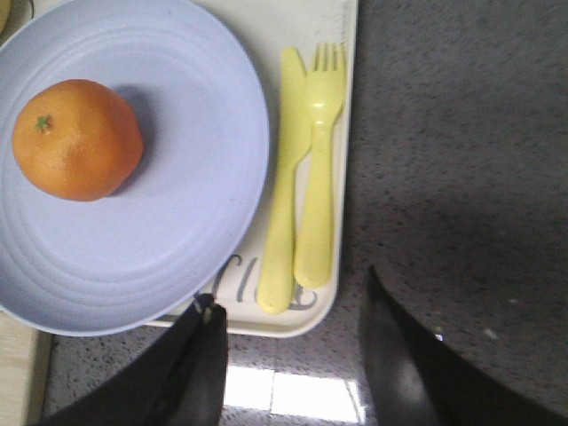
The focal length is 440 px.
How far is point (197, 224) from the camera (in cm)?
28.7
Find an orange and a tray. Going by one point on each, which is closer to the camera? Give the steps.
Orange: pixel (76, 138), depth ≈ 24.2 cm
Tray: pixel (346, 133), depth ≈ 26.9 cm
Depths: 24.2 < 26.9
Answer: orange
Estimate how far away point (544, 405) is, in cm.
23.6
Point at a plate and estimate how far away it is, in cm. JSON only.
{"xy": [161, 231], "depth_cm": 29.2}
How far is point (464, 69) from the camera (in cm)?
27.1
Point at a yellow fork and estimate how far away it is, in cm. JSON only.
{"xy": [317, 169], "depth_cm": 27.2}
